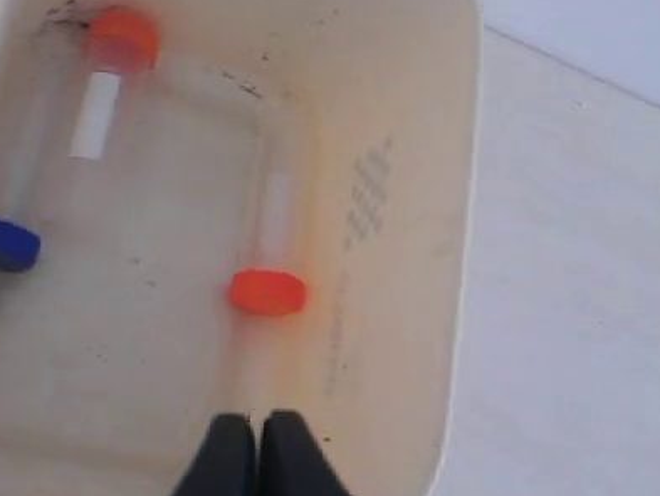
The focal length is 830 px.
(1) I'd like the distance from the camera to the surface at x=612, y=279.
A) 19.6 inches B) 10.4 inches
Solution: A
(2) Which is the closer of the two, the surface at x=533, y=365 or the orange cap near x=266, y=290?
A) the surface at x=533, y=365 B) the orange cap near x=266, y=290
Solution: B
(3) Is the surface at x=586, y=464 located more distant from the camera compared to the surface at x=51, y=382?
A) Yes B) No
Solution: A
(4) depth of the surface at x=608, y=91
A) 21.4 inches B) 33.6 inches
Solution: A
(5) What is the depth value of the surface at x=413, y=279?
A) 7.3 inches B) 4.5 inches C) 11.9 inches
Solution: C
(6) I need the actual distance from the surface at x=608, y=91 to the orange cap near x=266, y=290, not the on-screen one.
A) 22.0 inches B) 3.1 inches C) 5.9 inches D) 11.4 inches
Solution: D
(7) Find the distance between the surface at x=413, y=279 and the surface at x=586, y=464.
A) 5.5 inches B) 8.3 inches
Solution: B
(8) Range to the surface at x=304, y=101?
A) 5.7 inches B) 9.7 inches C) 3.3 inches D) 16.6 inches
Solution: D
